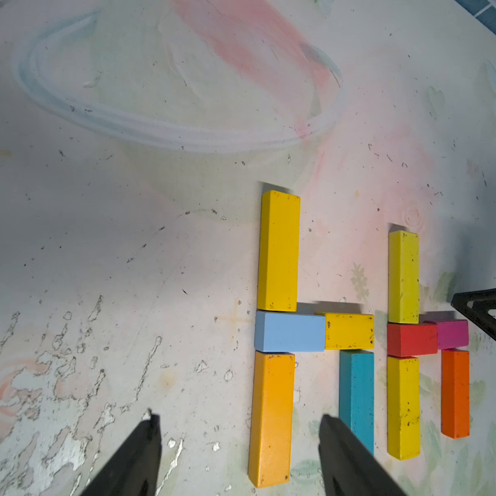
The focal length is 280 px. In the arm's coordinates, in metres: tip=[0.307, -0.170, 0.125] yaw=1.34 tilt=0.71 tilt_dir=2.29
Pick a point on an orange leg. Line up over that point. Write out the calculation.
Orange leg: at (455, 393)
Going straight down, the gripper lands at: (169, 353)
Offset right in the image: about 0.310 m
Offset up in the image: about -0.067 m
Image right, in the arm's axes = (cos(yaw), sin(yaw)) = (cos(1.34), sin(1.34)) = (0.229, 0.973)
Image up, in the arm's axes = (-sin(yaw), cos(yaw)) = (-0.973, 0.229)
Move = offset right * image right + offset up * image up = 0.310 * (0.229, 0.973) + (-0.067) * (-0.973, 0.229) = (0.136, 0.286) m
Goal = tip + move = (0.307, -0.170) + (0.136, 0.286) = (0.443, 0.116) m
Length of the move = sqrt(0.136^2 + 0.286^2) = 0.317 m
Lined up before moving (within 0.02 m)? 0.317 >= 0.02, so no
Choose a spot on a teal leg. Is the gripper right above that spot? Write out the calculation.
Teal leg: at (356, 394)
Going straight down, the gripper lands at: (169, 353)
Offset right in the image: about 0.162 m
Offset up in the image: about -0.046 m
Image right, in the arm's axes = (cos(yaw), sin(yaw)) = (cos(1.34), sin(1.34)) = (0.229, 0.973)
Image up, in the arm's axes = (-sin(yaw), cos(yaw)) = (-0.973, 0.229)
Move = offset right * image right + offset up * image up = 0.162 * (0.229, 0.973) + (-0.046) * (-0.973, 0.229) = (0.082, 0.147) m
Goal = tip + move = (0.307, -0.170) + (0.082, 0.147) = (0.389, -0.023) m
Length of the move = sqrt(0.082^2 + 0.147^2) = 0.168 m
Lined up (within 0.02 m)? 0.168 >= 0.02, so no
